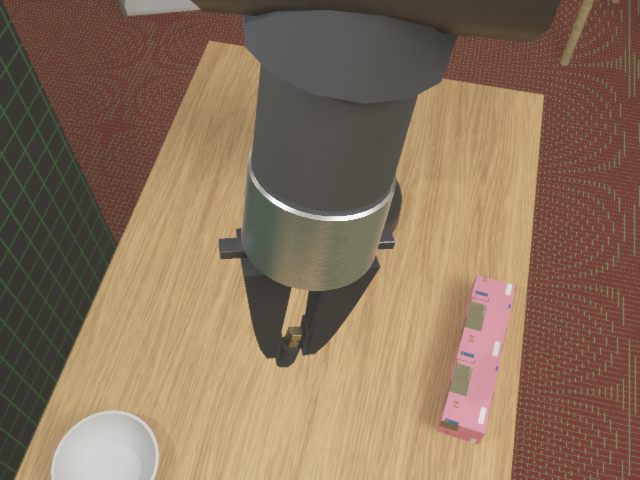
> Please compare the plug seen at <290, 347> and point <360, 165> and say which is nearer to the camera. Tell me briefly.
Looks like point <360, 165>.
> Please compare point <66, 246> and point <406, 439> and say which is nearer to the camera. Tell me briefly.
Looks like point <406, 439>.
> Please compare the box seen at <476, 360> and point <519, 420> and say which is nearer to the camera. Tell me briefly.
Looks like the box seen at <476, 360>.
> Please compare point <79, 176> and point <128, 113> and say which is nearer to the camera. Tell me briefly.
Looks like point <79, 176>.
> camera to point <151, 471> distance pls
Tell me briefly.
Around 28.3in.
